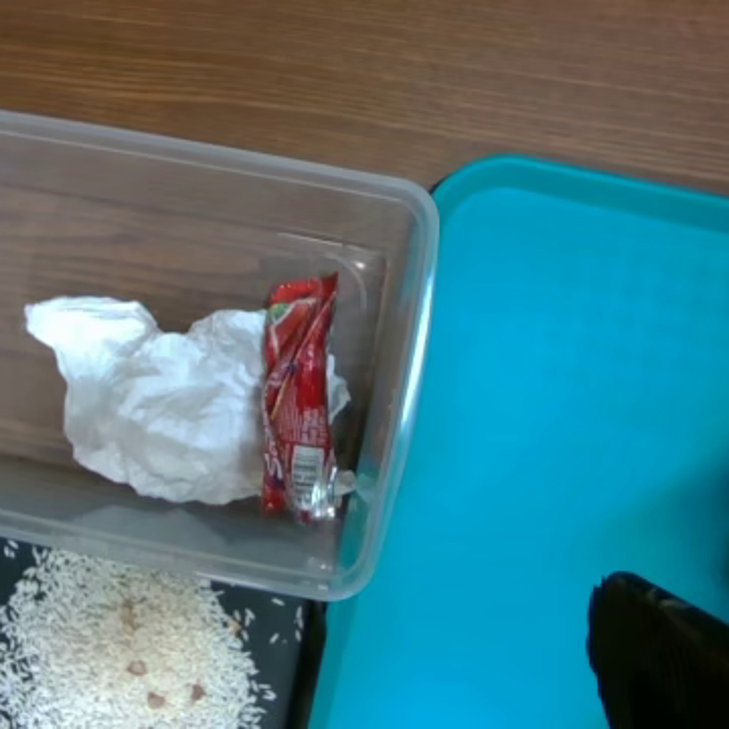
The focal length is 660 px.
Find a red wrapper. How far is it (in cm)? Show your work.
Location: (302, 302)
Edge pixels: (297, 517), (299, 282)
Size in the image = sqrt((299 - 297)^2 + (517 - 282)^2) = 235 px
True size: about 12.7 cm
Distance from the camera = focal length * true size / size in the image = 660 * 12.7 / 235 = 35.7 cm
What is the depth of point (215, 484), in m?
0.347
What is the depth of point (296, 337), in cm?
35.0
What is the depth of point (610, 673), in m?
0.091
